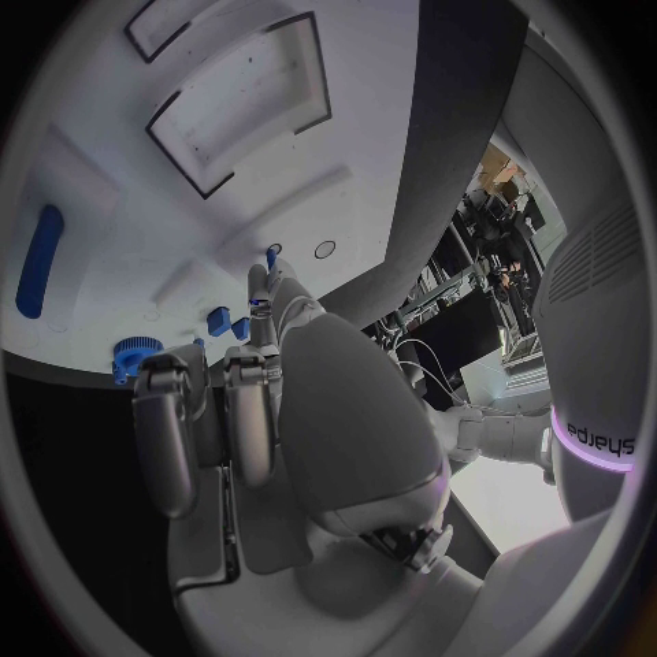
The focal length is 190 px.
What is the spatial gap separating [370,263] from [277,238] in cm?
15.4

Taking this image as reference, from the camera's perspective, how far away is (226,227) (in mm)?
107

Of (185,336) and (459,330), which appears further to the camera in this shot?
(459,330)

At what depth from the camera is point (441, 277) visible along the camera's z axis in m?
1.303

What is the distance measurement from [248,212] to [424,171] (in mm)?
165

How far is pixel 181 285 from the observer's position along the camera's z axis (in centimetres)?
12.2

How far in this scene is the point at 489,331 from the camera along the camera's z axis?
913 mm

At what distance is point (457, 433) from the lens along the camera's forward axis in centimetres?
34.6

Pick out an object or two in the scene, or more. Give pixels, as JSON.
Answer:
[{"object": "blue peg", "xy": [39, 262]}]

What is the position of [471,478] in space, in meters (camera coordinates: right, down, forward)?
(1.803, 1.472, 1.521)

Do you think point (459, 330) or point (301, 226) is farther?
point (459, 330)

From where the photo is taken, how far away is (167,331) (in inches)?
6.22

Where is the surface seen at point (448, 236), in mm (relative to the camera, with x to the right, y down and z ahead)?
(903, -536, 1094)

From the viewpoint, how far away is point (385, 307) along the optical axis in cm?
55.1

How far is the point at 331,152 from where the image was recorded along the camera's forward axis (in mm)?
94

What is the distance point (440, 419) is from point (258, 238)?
464 mm

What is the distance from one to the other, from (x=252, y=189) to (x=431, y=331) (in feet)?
4.750

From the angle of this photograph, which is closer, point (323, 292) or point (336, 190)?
point (336, 190)
